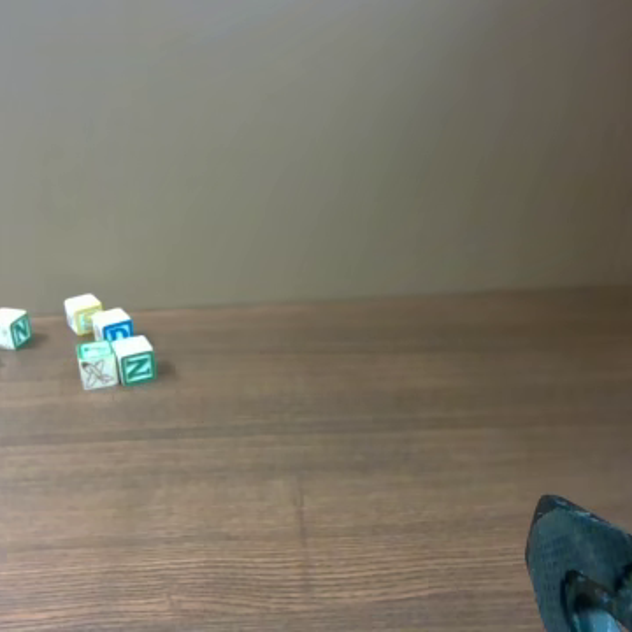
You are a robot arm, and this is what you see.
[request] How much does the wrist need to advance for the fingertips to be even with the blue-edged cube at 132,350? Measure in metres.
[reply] 0.356 m
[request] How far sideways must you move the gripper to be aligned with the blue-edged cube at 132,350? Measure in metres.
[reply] left 0.106 m
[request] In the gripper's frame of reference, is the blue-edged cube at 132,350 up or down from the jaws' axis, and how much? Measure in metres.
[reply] down 0.158 m
